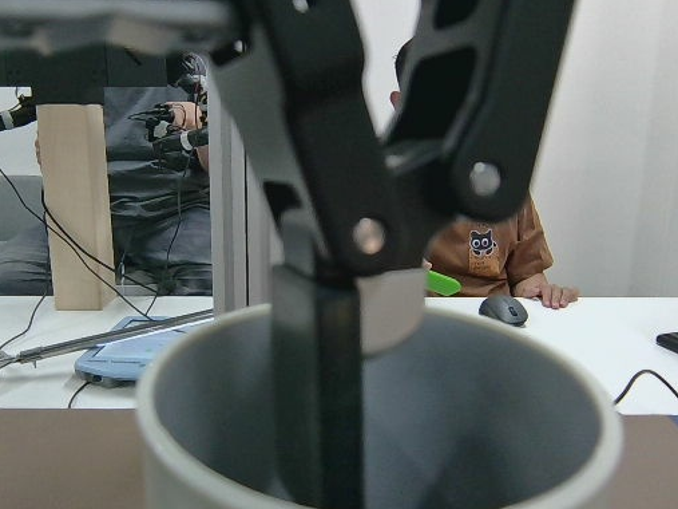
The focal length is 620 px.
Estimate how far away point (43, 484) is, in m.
0.487
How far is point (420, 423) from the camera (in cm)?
14.9
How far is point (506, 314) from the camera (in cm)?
112.8
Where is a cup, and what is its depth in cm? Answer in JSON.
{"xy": [492, 438], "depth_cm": 13.9}
